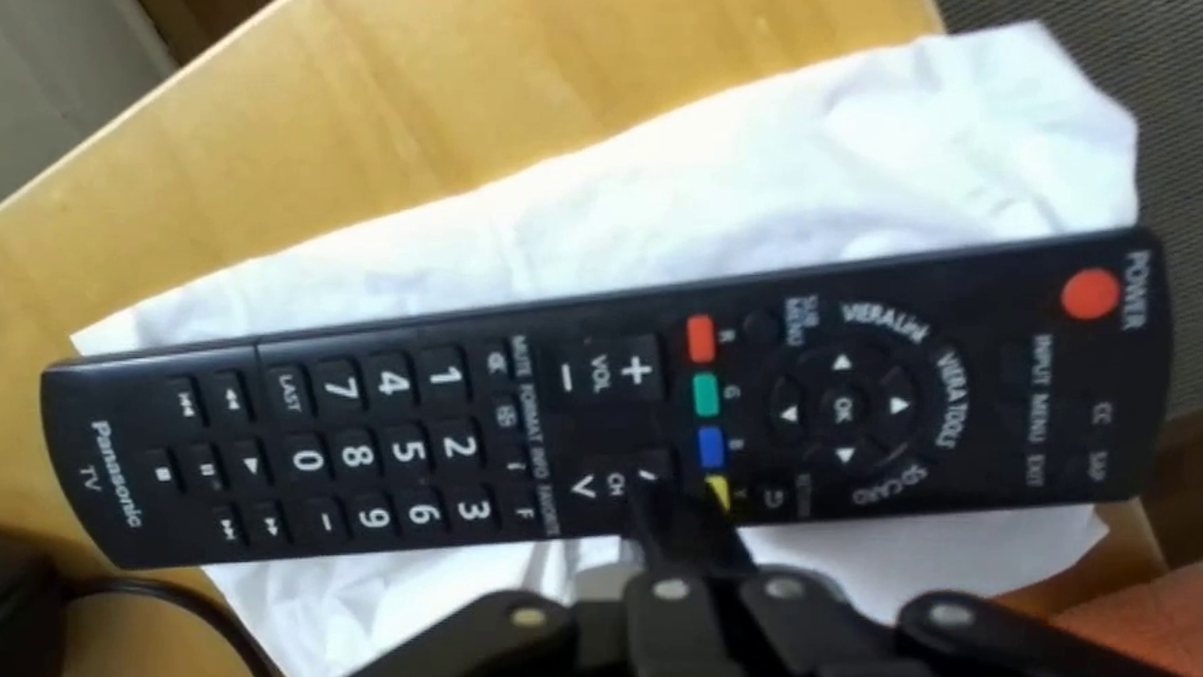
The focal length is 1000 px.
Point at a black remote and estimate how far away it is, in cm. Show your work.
Location: (618, 417)
Edges: (65, 494), (1172, 358)
Span in pixels = sqrt((1172 - 65)**2 + (494 - 358)**2) = 1115 px
Real span ~ 21.4 cm
Distance from the camera = focal length * real span / span in pixels = 1000 * 21.4 / 1115 = 19.2 cm
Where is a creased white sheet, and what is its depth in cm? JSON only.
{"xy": [721, 207], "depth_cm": 18.6}
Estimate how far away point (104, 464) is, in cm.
21.8
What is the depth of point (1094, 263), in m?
0.159
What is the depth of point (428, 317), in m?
0.193
